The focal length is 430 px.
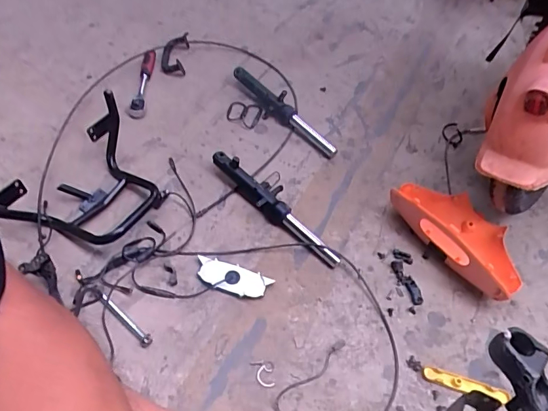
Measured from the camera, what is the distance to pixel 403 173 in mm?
1140

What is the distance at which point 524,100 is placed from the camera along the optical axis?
74.4 centimetres

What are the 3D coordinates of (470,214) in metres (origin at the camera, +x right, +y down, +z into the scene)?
(0.462, 0.021, 1.005)

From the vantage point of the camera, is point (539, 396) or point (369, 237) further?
point (369, 237)

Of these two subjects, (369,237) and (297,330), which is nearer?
(297,330)

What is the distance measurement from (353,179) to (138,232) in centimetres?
55.1

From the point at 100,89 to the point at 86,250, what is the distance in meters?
0.426

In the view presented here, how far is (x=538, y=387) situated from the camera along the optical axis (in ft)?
1.412

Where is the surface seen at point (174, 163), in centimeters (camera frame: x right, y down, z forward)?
(-23.7, -9.9, 102.5)

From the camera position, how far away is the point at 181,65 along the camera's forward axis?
1.158m

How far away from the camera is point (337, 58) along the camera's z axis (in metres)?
1.605

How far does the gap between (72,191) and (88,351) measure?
70.9cm

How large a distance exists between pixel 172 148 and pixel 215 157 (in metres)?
0.120

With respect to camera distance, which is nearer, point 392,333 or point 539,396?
point 539,396

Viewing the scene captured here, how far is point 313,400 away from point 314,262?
0.281 meters

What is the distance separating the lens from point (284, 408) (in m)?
0.717

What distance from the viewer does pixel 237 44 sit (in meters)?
1.440

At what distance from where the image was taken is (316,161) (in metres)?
1.150

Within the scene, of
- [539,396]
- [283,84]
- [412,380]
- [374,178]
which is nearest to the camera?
[539,396]

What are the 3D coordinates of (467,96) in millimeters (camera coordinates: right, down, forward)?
(667, -376, 1476)

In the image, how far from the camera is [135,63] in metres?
1.117

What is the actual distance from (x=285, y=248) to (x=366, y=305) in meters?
0.203

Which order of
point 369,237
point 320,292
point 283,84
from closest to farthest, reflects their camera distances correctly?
point 320,292
point 369,237
point 283,84
